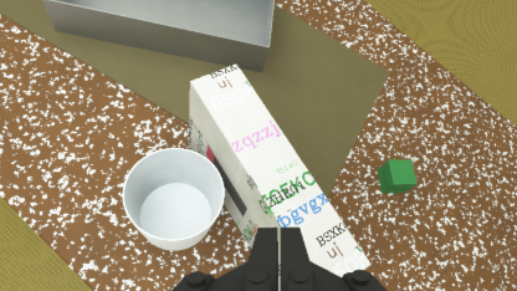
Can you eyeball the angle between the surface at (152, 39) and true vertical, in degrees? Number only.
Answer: 0
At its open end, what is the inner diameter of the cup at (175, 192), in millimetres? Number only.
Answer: 84
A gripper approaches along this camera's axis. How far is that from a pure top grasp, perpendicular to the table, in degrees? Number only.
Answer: 28
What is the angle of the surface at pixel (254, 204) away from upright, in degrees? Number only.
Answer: 0
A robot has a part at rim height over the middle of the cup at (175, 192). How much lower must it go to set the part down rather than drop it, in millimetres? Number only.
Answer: 71
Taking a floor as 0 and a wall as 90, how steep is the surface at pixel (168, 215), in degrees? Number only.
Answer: 0
